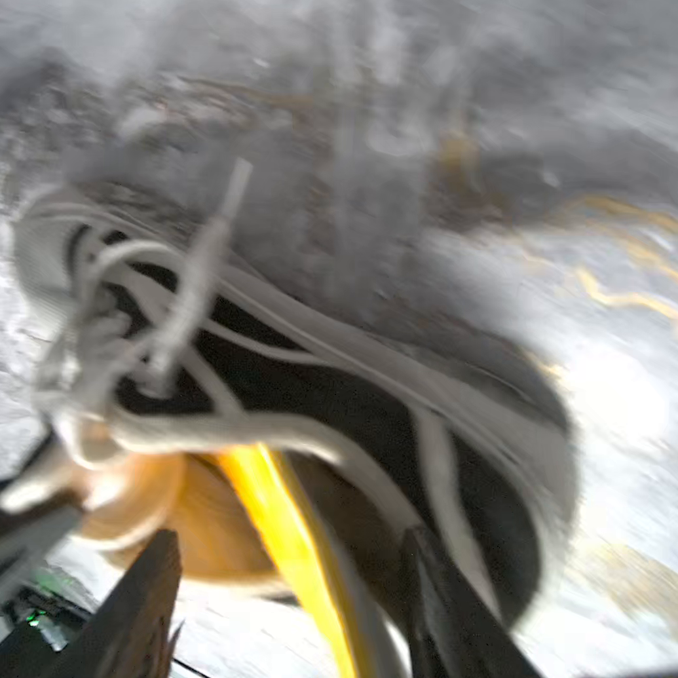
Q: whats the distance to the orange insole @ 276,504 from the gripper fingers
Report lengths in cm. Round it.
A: 3 cm.
